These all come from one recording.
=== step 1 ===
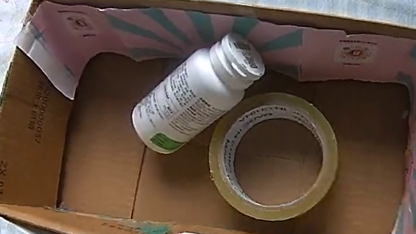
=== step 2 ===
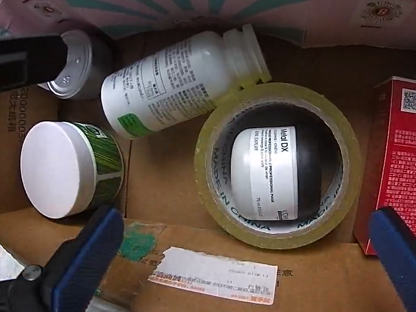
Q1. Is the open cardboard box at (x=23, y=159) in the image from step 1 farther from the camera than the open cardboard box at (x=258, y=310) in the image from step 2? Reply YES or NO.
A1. YES

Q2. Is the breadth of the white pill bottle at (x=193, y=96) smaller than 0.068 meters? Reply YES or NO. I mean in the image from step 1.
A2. YES

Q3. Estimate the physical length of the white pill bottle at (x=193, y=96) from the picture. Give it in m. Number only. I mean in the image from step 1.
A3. 0.111

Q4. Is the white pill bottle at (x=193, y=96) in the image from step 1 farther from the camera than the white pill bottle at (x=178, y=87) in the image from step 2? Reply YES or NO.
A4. YES

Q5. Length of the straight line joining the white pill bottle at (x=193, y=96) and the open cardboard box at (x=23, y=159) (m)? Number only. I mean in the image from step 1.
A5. 0.150

